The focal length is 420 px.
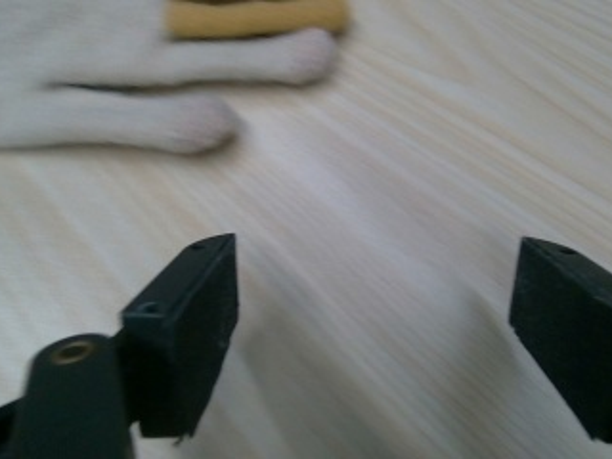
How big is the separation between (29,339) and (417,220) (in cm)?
11.2

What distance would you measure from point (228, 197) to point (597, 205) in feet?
0.375

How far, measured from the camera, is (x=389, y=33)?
15.9 cm

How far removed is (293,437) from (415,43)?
14.1 cm

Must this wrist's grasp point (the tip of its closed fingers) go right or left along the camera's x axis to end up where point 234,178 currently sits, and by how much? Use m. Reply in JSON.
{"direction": "left", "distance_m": 0.039}

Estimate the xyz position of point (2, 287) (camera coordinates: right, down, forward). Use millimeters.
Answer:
(-85, 16, 122)

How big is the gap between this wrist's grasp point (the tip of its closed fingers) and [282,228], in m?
0.028

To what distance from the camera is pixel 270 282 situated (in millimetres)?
118

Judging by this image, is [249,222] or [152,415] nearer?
[152,415]

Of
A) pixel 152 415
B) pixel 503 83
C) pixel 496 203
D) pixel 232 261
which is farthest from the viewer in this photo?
pixel 503 83

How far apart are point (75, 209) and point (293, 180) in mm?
67

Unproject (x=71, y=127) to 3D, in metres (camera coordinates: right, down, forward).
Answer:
(-0.073, -0.032, 0.135)

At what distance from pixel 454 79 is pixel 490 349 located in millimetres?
95

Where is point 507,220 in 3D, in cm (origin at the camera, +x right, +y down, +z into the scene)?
(6.1, -0.3, 12.1)

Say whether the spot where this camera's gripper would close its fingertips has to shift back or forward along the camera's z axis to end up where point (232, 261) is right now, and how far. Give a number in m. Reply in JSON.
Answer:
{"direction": "back", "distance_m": 0.022}

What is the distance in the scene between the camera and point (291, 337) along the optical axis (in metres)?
0.111

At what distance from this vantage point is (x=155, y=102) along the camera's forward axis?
0.442ft

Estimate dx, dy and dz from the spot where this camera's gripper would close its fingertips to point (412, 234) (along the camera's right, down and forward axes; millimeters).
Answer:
(15, -5, 10)

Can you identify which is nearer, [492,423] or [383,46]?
[492,423]

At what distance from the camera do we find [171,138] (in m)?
0.130

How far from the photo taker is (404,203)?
0.126 meters

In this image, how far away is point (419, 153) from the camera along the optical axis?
0.134 meters

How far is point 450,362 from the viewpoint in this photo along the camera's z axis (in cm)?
10.5

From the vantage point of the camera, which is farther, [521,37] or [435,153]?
[521,37]

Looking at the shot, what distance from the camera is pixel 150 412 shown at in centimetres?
6.6

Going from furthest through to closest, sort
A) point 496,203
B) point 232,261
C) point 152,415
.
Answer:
point 496,203 → point 232,261 → point 152,415

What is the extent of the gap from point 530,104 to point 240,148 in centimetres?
10.2
